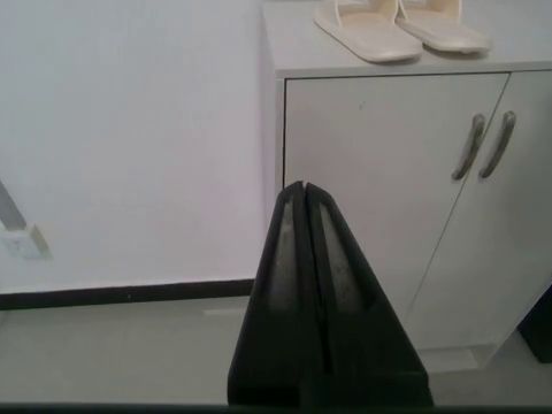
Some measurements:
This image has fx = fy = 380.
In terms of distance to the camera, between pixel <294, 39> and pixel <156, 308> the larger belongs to pixel <156, 308>.
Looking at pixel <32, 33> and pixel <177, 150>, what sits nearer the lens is pixel <32, 33>.
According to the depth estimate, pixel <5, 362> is 82.3 cm from the camera.
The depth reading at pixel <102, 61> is 57.5 cm.
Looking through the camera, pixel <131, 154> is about 67.7 cm away.
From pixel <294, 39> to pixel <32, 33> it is 40.8 cm.
